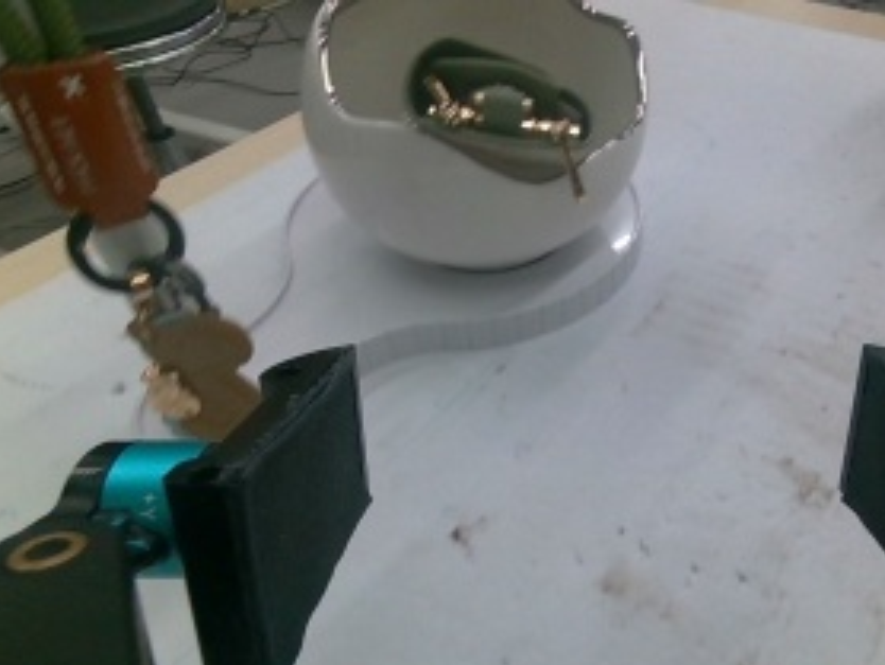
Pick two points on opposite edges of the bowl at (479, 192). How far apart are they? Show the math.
True size ≈ 12.4 cm
Edges: (307, 135), (644, 135)
Size in the image = 644 − 307 = 337 px
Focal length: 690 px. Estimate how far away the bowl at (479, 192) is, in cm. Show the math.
Distance = focal length × true size ÷ size in the image = 690 × 12.4 ÷ 337 = 25.4 cm
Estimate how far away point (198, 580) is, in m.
0.070
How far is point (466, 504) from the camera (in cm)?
22.9
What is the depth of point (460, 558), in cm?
21.6
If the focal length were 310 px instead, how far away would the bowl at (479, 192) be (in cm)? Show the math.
Distance = focal length × true size ÷ size in the image = 310 × 12.4 ÷ 337 = 11.4 cm
